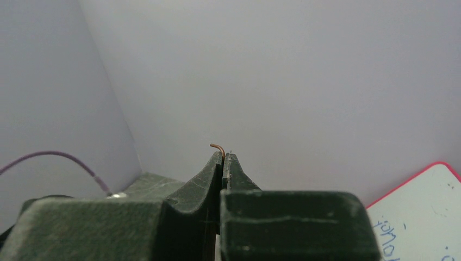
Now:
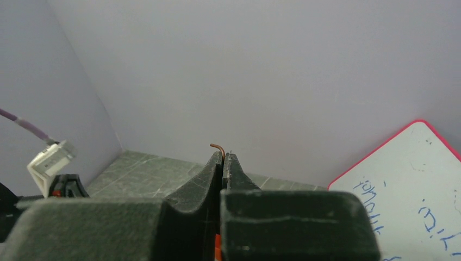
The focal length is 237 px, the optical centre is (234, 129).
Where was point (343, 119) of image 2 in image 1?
[361, 157]
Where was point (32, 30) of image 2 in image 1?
[77, 61]
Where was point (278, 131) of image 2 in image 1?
[295, 164]
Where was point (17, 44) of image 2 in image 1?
[63, 73]
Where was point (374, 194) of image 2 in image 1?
[393, 237]
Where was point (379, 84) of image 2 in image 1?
[397, 125]
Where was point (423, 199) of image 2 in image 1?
[446, 247]
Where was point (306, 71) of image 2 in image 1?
[325, 109]
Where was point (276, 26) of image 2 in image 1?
[296, 66]
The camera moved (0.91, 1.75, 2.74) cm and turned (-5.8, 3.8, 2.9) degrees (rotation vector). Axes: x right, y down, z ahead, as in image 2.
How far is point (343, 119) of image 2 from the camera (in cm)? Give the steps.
Same point in image 1: (361, 157)
Lens distortion: small
With the camera's turn undone = (361, 157) rotated by (5.8, -3.8, -2.9) degrees = (341, 127)
Disparity in y = 127 - 119 = 8 px, too small to triangulate
Estimated depth ~ 58.7 cm
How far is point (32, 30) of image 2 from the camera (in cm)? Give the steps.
Same point in image 1: (77, 61)
Lens distortion: small
With the camera's turn undone = (77, 61) rotated by (5.8, -3.8, -2.9) degrees = (43, 39)
Disparity in x = 43 - 32 = 11 px
Pixels from centre = 43 - 234 = -191 px
Depth = (focal length * move right - pixels from centre * move ahead) / disparity = (237 * 0.91 - (-191) * 2.74) / 11 = (215.67 - (-523.34)) / 11 = 739.01 / 11 = 67.2 cm
